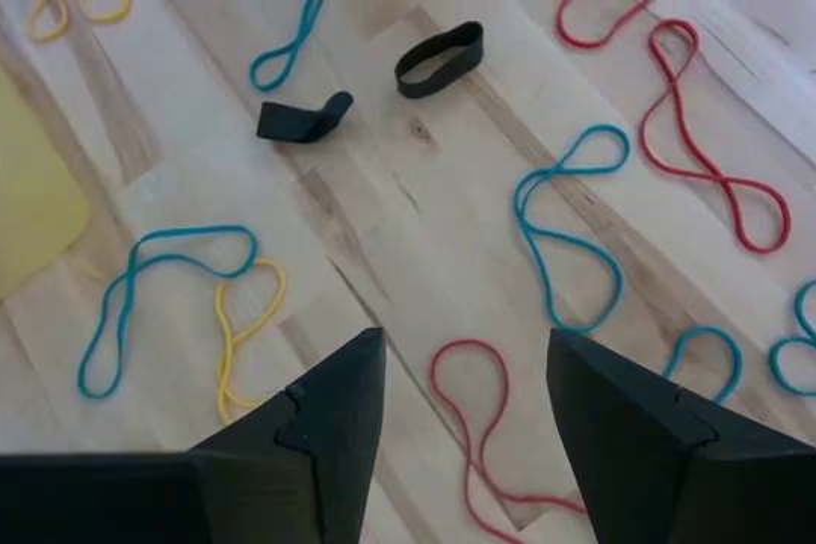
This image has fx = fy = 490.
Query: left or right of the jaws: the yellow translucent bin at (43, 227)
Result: The yellow translucent bin? left.
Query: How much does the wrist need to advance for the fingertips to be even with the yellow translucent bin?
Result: 17.3cm along the approach axis.
